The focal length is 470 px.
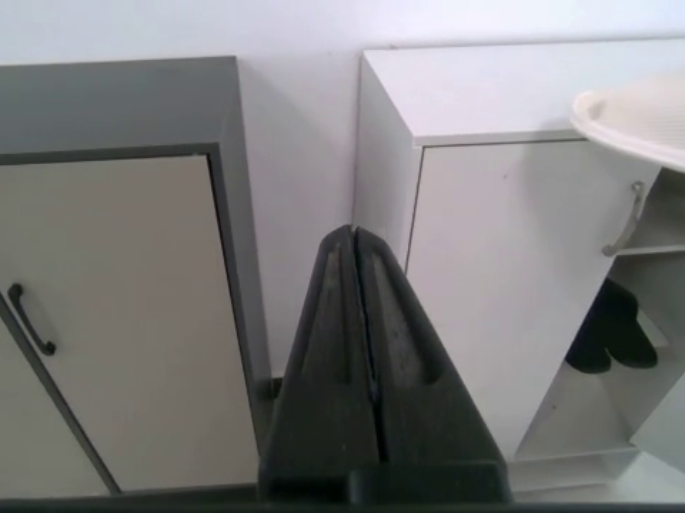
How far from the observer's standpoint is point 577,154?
45.1cm

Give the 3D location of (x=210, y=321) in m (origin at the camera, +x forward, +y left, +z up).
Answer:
(0.545, 0.158, -0.078)

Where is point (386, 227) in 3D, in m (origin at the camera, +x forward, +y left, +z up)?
(0.549, -0.050, 0.034)

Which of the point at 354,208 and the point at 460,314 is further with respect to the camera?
the point at 354,208

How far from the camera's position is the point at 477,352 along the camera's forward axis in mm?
619

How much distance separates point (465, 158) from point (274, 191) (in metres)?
0.392

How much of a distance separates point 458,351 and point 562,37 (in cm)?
45.6

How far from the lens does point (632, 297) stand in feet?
2.547

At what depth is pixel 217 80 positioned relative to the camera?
1.748 ft

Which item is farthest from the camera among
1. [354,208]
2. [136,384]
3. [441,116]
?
[354,208]

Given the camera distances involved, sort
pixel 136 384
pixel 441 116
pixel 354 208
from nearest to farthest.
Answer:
pixel 441 116 → pixel 136 384 → pixel 354 208

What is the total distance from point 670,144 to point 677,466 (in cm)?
65.7

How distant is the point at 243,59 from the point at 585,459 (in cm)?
91.9

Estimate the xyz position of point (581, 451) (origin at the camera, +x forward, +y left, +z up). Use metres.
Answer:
(0.821, -0.416, -0.340)

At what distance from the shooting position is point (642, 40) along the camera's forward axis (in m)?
0.673

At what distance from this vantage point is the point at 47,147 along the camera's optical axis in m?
0.402

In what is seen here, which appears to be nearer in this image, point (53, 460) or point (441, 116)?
point (441, 116)

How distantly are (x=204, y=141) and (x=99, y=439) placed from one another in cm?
50.8

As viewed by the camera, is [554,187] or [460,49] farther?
[460,49]

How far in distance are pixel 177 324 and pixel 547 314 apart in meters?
0.451

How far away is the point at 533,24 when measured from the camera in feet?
2.117

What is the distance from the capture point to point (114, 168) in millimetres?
414

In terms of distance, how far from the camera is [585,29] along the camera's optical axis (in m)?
0.657
